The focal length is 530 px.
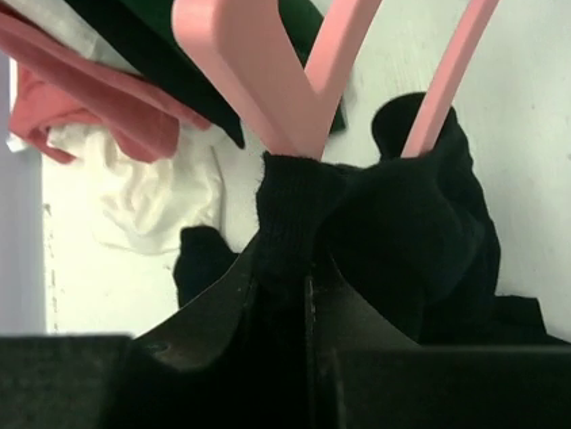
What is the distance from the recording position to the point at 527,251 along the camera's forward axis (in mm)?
419

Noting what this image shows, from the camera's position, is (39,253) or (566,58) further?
(39,253)

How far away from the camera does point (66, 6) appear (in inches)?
12.51

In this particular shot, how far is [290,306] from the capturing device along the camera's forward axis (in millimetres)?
108

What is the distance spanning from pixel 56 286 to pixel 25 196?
0.408 feet

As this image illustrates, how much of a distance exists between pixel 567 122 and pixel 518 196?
72mm

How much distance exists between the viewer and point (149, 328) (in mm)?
87

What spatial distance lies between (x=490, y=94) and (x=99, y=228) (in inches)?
17.20

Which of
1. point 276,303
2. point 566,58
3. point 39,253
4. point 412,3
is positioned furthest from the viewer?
point 39,253

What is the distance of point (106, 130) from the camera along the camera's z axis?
596 mm

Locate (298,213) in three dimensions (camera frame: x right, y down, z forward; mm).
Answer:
(3, 0, 115)

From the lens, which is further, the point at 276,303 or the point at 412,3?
the point at 412,3

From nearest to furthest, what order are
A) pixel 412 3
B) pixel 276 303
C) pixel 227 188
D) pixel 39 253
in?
pixel 276 303
pixel 412 3
pixel 227 188
pixel 39 253

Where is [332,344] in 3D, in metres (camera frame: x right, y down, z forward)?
(0.007, 0.018, 0.076)

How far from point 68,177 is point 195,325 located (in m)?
0.62

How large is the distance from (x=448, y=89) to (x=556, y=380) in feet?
0.62

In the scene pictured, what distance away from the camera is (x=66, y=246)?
0.65m

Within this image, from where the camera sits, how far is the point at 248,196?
53.9cm

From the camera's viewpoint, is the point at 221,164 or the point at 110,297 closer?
the point at 221,164

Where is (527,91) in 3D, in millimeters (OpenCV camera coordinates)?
(203, -103, 427)

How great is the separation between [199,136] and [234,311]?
1.554 ft

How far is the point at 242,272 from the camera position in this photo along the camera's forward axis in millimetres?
115

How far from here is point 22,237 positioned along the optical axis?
66.8cm
